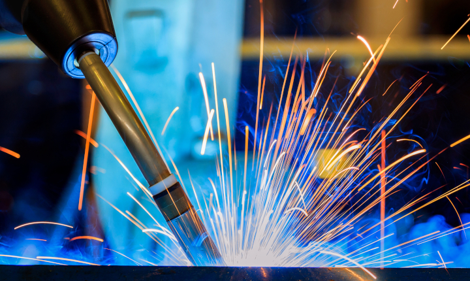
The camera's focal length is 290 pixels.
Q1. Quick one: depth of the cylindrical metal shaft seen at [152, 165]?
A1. ~8.3 inches

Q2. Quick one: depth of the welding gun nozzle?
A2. ~9.2 inches

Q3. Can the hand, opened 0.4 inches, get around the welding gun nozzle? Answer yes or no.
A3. no

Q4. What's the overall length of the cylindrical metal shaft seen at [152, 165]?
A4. ~7.2 inches

